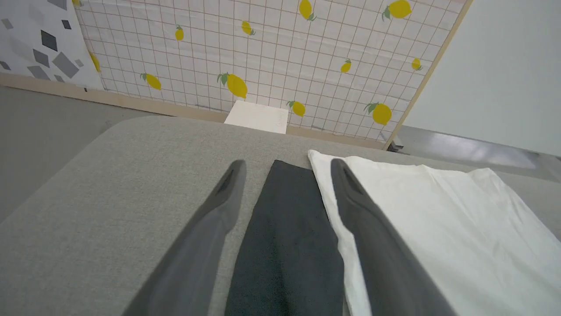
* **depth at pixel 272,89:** 0.817 m
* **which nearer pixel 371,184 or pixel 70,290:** pixel 70,290
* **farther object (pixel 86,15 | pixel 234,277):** pixel 86,15
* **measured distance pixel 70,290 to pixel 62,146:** 0.816 m
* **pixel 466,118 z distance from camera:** 0.986 m
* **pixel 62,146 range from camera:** 0.730 m
